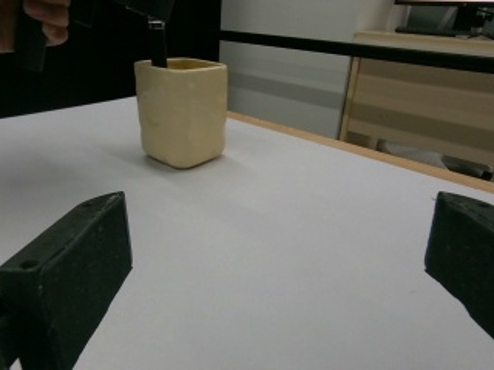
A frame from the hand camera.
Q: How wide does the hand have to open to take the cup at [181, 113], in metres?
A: Roughly 0.098 metres.
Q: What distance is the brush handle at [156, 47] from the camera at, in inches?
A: The camera is 14.4 inches from the brush handle at [156, 47].
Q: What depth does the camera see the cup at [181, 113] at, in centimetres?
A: Approximately 35.0 centimetres.
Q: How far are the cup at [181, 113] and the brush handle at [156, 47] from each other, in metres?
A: It comes to 0.083 metres.
